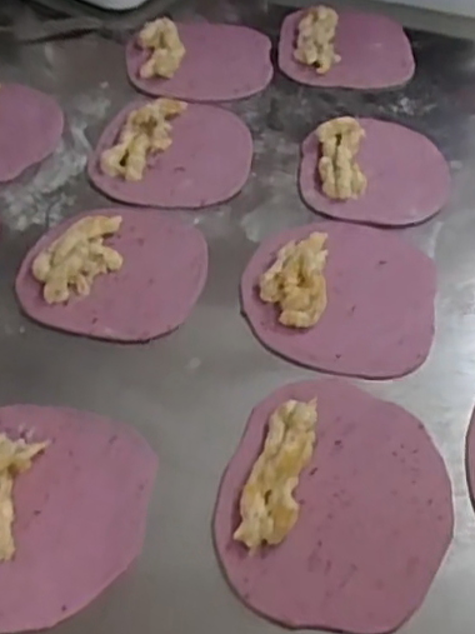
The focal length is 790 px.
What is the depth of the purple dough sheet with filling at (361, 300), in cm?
58.8
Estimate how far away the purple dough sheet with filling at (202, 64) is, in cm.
77.6
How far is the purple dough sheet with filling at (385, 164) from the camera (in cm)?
68.2
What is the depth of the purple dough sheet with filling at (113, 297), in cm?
58.8
